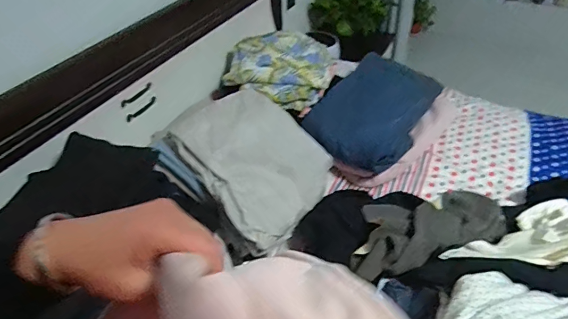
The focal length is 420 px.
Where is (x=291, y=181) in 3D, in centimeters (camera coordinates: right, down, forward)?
(1.9, 5.4, 104.7)

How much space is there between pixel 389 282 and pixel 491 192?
48.4cm

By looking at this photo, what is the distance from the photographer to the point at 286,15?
1963 millimetres

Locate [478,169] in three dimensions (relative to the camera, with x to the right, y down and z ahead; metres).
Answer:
(0.588, 0.030, 1.262)

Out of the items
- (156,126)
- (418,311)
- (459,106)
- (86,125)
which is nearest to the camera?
(418,311)

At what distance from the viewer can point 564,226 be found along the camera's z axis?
918 mm

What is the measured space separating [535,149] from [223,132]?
0.974 metres

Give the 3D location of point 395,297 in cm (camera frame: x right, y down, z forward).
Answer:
(24.2, 29.9, 90.3)

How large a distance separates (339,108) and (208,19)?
50.0cm

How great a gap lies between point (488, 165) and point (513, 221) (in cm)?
26.5

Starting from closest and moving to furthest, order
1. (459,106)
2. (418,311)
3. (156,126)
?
(418,311)
(156,126)
(459,106)

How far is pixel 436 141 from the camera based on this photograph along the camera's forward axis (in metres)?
1.347

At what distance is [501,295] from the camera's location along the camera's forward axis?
736 mm

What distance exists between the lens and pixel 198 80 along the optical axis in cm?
136.2

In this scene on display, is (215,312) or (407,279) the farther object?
(407,279)

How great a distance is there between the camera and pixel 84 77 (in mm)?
966

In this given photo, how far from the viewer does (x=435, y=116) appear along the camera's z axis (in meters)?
1.450

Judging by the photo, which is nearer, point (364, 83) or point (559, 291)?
point (559, 291)

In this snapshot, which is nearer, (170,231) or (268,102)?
(170,231)

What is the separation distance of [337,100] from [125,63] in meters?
0.613

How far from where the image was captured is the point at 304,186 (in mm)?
1061

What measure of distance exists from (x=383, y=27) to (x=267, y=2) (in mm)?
969

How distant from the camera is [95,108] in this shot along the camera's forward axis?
1.035 meters
